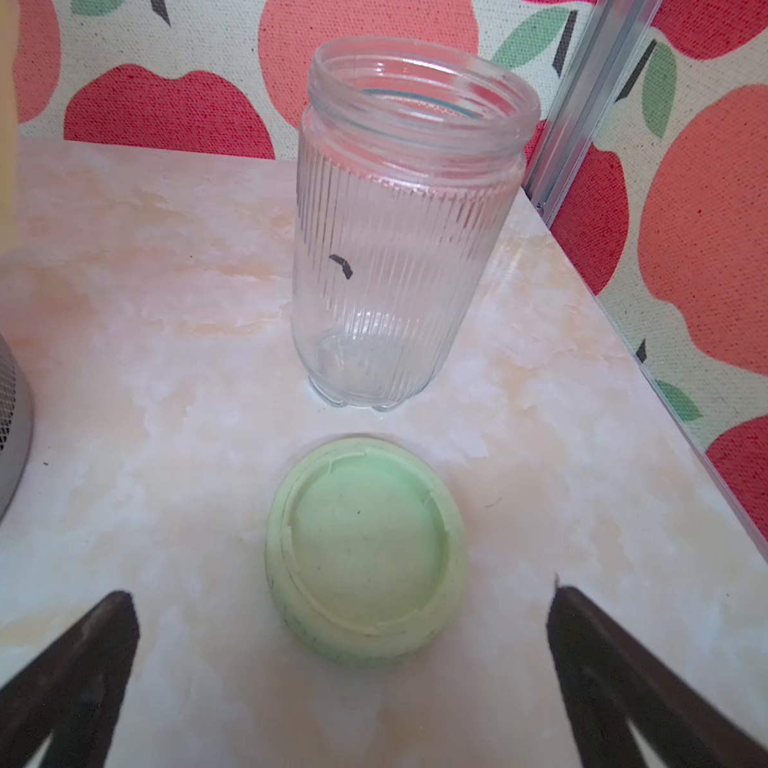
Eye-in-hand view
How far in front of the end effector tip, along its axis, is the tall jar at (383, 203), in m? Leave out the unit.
0.082
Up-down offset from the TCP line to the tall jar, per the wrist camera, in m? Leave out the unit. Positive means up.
+0.071
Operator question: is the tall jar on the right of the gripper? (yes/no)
Yes
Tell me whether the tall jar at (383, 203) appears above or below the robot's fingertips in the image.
Above
